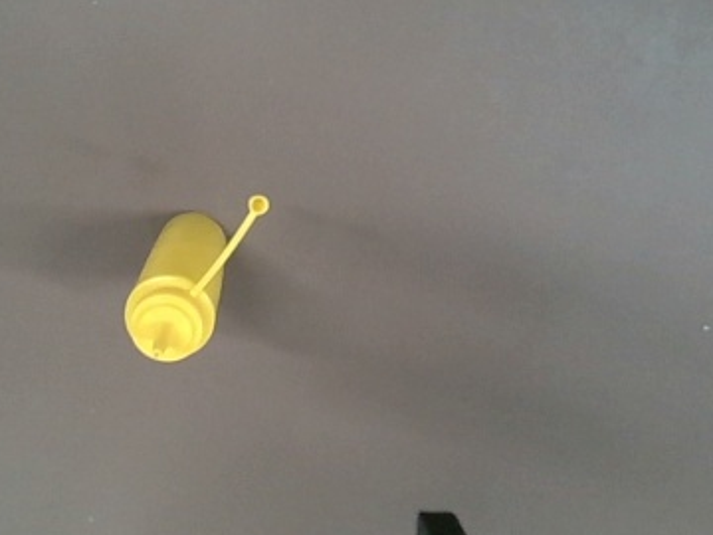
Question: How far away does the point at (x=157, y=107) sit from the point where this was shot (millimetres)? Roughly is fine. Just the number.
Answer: 493

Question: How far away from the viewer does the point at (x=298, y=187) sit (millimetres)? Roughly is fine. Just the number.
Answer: 522

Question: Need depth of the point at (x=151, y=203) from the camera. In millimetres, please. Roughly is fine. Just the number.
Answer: 514

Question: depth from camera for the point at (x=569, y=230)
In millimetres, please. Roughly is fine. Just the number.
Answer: 557

